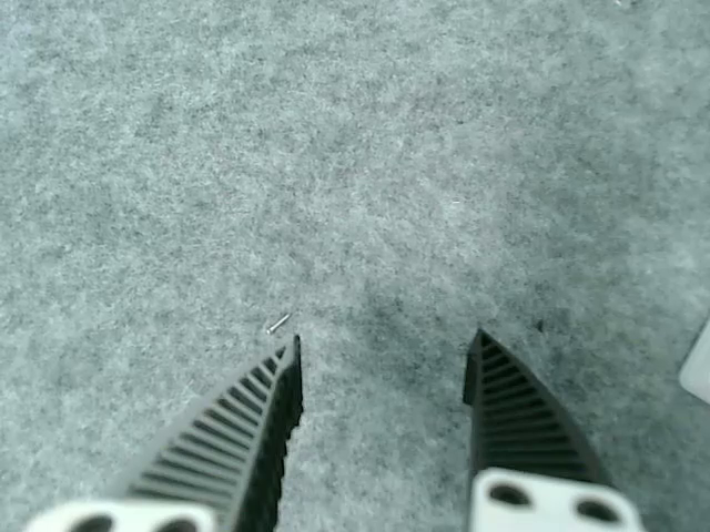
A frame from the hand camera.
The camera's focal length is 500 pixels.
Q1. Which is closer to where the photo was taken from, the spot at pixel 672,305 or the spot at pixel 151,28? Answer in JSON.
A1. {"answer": "spot at pixel 672,305"}

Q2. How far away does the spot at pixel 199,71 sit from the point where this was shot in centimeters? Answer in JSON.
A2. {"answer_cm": 19.7}

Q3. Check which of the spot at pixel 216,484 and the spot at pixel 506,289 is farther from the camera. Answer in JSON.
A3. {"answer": "spot at pixel 506,289"}

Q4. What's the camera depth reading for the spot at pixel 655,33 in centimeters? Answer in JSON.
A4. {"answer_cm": 18.3}

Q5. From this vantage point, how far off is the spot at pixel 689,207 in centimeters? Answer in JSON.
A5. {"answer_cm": 16.8}

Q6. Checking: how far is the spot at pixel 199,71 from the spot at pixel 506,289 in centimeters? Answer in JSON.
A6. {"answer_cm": 14.3}

